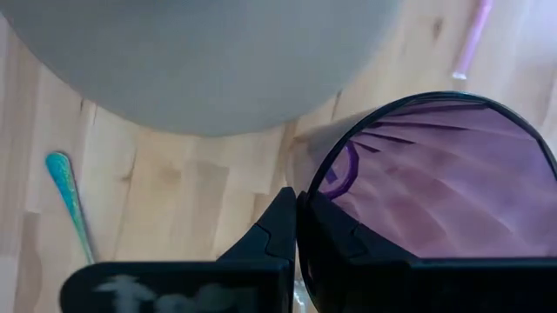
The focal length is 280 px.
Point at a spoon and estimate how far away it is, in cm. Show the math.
Pixel: (70, 200)
Edges: (53, 151), (93, 250)
Apparent size = √((93 − 53)² + (250 − 151)²) = 107 px
Real size ≈ 10.0 cm
Distance = focal length × real size / apparent size = 280 × 10.0 / 107 = 26.2 cm
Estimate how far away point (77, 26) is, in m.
0.242
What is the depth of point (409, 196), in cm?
14.2
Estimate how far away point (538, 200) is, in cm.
11.9
